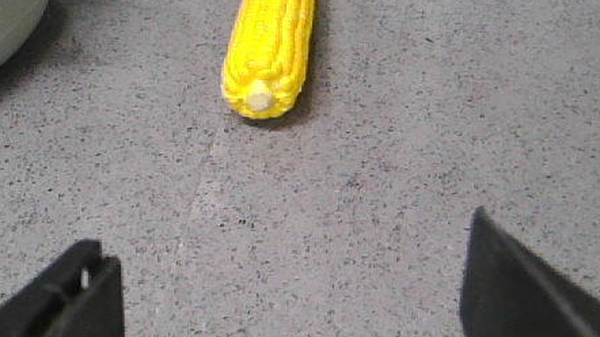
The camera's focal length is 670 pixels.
(1) Tell me the sideways distance I'd have to cover to line up with the yellow corn located at (269, 46).
Solution: 0.8 centimetres to the left
(2) With 10 centimetres more along my pointing direction, would I still be short of the yellow corn located at (269, 46)?
Solution: yep
